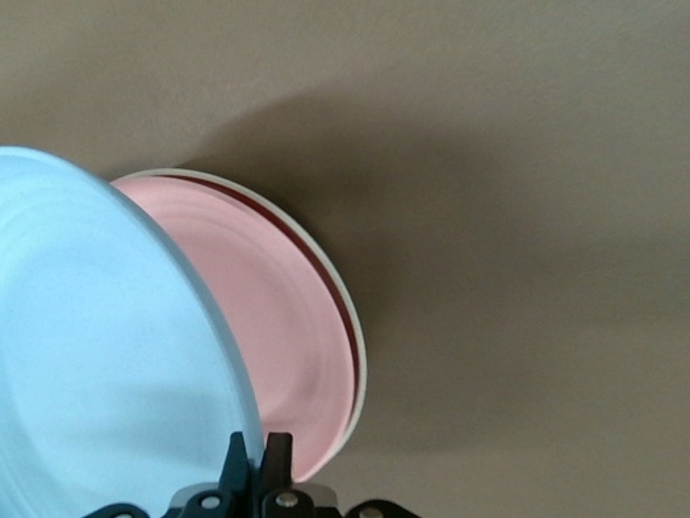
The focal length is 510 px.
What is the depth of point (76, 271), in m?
0.190
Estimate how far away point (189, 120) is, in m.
0.273
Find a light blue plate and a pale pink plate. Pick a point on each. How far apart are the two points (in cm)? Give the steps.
Light blue plate: pixel (76, 381), depth ≈ 20.9 cm
Pale pink plate: pixel (279, 289), depth ≈ 25.6 cm
Difference across the image ≈ 9.0 cm
Depth difference = 25.6 - 20.9 = 4.7 cm
Total distance = √(difference across the image² + depth difference²) = √(9.0² + 4.7²) = 10.2 cm
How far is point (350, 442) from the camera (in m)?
0.305
